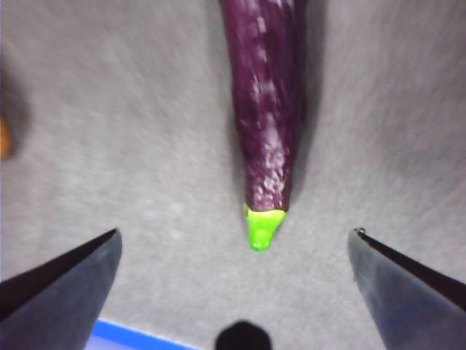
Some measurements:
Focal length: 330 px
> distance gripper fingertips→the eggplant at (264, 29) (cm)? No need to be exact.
The eggplant at (264, 29) lies roughly 9 cm from the fingertips.
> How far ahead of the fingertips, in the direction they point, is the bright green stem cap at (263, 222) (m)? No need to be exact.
In the pointing direction, the distance still to close between the jaws and the bright green stem cap at (263, 222) is 0.03 m.
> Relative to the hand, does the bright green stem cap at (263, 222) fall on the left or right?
The lateral correction needed for the bright green stem cap at (263, 222) is to the right.
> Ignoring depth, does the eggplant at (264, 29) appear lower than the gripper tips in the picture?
No.
